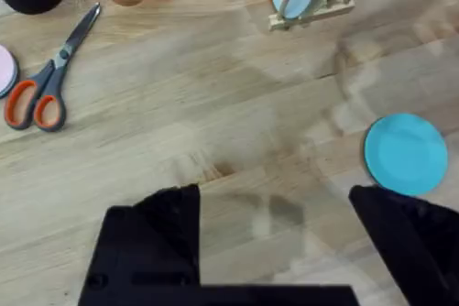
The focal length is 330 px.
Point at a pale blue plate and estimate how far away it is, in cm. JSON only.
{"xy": [405, 147], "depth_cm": 46.0}
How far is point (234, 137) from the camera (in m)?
0.457
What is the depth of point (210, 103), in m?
0.464
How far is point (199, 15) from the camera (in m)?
0.485
